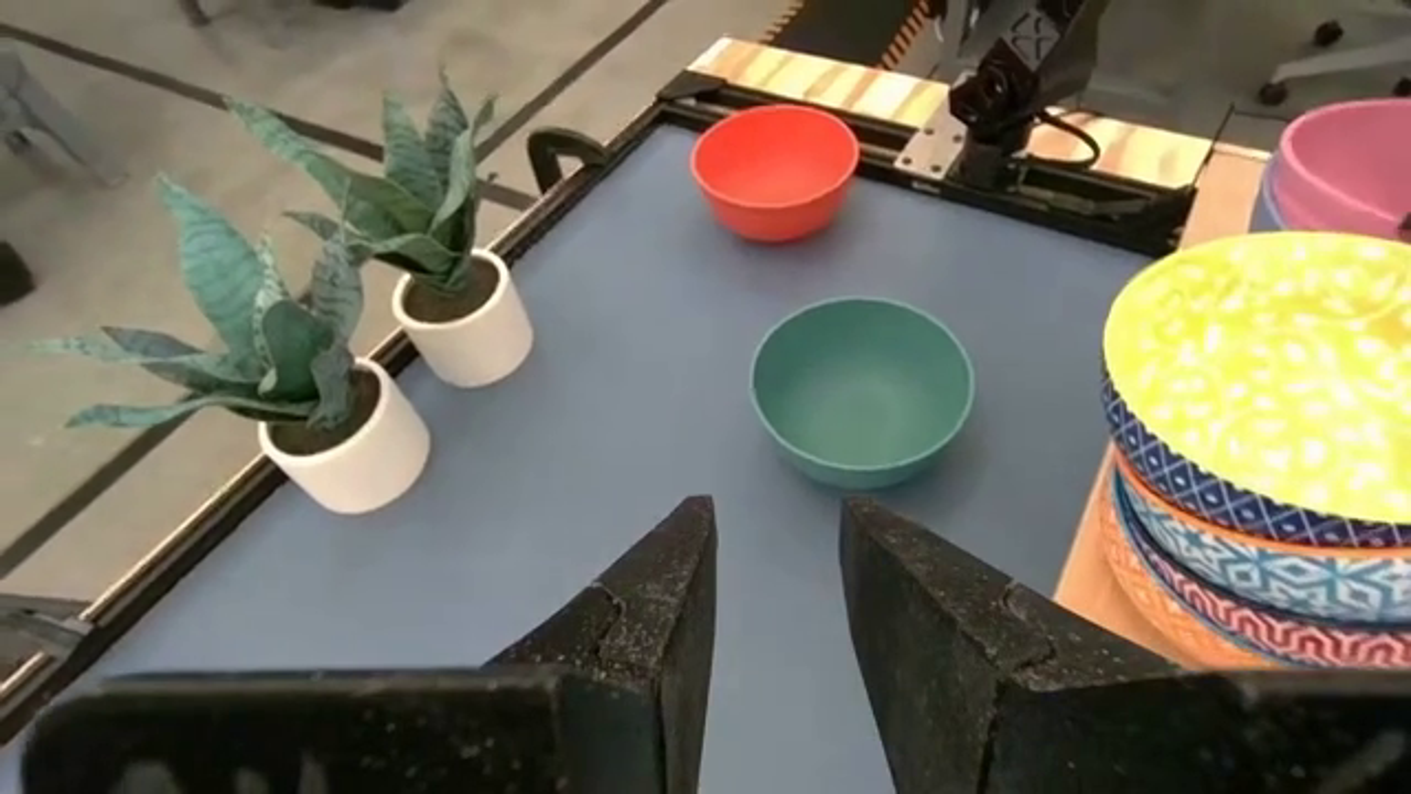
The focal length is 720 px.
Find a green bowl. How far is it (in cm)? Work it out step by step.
Location: (865, 376)
Edges: (772, 436), (957, 343)
Apparent size = sqrt((957 - 772)^2 + (436 - 343)^2) = 207 px
True size: about 14.7 cm
Distance from the camera = focal length * true size / apparent size = 720 * 14.7 / 207 = 51.1 cm
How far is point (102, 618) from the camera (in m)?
0.494
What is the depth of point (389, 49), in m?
3.050
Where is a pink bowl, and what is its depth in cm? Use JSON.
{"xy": [1345, 146], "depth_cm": 35.1}
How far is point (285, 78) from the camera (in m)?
2.976
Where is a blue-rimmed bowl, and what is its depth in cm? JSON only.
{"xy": [1319, 583], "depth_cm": 20.1}
